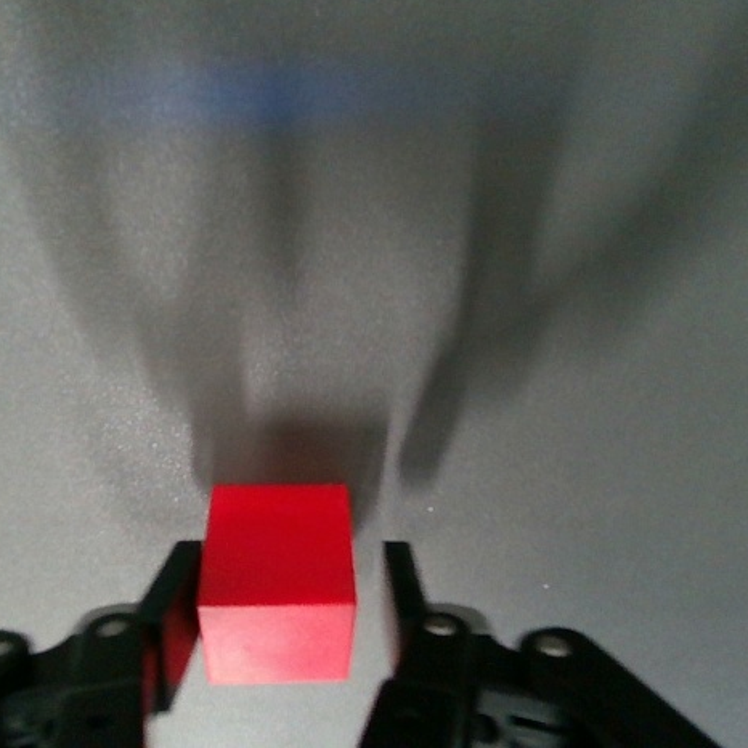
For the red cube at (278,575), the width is 33 mm.
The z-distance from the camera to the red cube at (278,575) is 135 mm.
